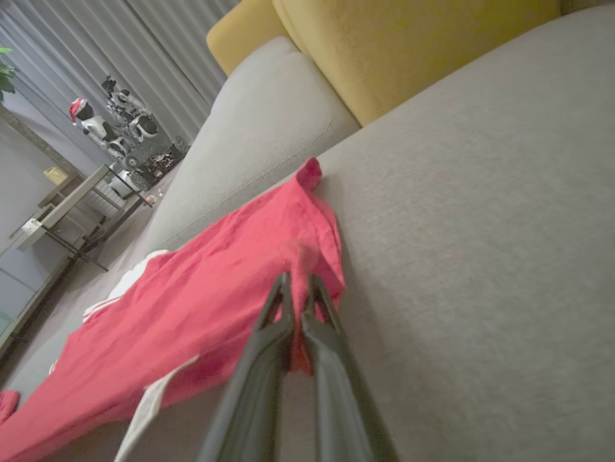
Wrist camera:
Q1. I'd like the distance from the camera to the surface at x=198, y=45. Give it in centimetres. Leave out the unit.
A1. 323.9

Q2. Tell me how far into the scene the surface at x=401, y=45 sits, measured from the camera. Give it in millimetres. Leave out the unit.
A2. 465

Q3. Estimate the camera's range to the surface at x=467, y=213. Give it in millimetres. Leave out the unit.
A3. 208

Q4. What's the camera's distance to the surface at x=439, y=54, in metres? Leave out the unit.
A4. 0.473

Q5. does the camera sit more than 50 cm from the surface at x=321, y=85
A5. Yes.

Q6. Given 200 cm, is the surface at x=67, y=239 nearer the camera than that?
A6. No.

